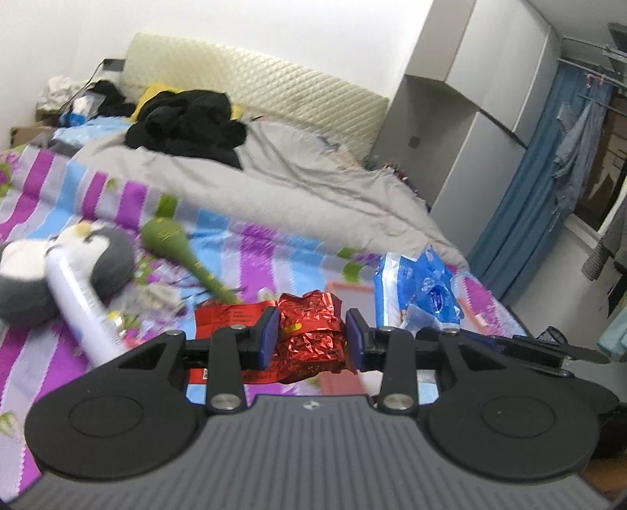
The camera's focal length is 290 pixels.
[request] Let me know the depth of the striped bed seen at (x=250, y=251). [mm]
[reply] 694 millimetres
[request] Is the camera more than 300 millimetres away from the red foil packet seen at (x=311, y=335)? True or false?
[reply] False
[request] does the camera sit more than 3000 millimetres from the point at (x=517, y=141)
True or false?
[reply] False
[request] In this photo, does the point at (x=149, y=36) lie less than 1000 millimetres from the point the shot was taken from? True or false?
[reply] False
[request] I want to know how far the point at (x=321, y=47) is from the camera. [mm]
[reply] 1745 millimetres
[request] Between the red foil packet seen at (x=311, y=335) and the striped bed seen at (x=250, y=251), what's the distance (mm)?
[reply] 579 millimetres
